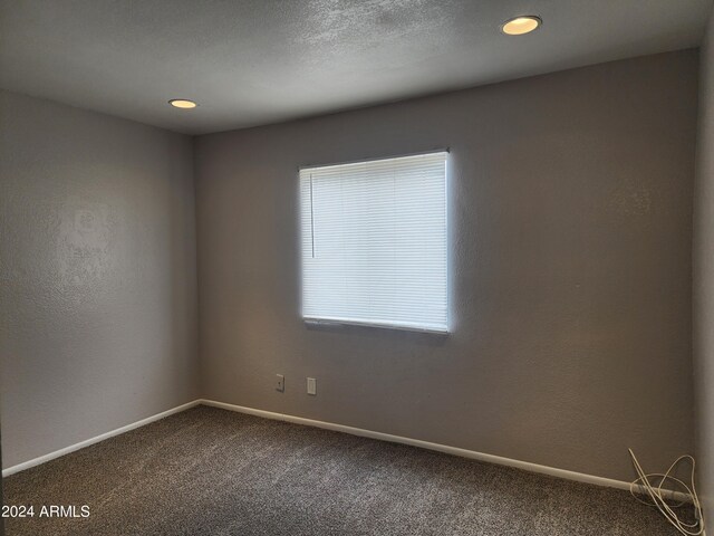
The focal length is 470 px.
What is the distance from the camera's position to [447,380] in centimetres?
309

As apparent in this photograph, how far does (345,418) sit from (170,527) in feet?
4.74

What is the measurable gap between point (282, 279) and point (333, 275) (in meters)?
0.46

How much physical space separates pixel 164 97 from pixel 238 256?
4.43 ft

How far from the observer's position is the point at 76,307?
3.23 meters

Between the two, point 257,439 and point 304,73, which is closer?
point 304,73

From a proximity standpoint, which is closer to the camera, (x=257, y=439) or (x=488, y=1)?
(x=488, y=1)

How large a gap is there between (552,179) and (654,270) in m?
0.72

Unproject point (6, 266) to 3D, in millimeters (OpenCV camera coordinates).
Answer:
(-2111, -10, 2834)

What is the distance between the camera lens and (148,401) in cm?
374

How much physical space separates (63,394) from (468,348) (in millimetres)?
2707

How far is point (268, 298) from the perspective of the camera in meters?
3.78

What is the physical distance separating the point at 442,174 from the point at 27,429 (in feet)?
10.1

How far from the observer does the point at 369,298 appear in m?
3.34

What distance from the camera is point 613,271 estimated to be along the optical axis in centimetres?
259

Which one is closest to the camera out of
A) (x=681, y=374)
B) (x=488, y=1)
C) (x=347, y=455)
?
(x=488, y=1)

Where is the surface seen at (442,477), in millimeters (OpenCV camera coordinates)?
(506, 1240, 2793)

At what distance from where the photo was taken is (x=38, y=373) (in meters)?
3.03

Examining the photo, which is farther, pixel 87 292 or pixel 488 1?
pixel 87 292

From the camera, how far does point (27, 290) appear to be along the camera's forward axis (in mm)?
2951

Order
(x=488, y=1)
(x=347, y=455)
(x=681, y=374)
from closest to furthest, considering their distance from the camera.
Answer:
1. (x=488, y=1)
2. (x=681, y=374)
3. (x=347, y=455)

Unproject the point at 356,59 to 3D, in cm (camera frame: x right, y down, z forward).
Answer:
(0, -110, 249)

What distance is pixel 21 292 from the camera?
2922 mm
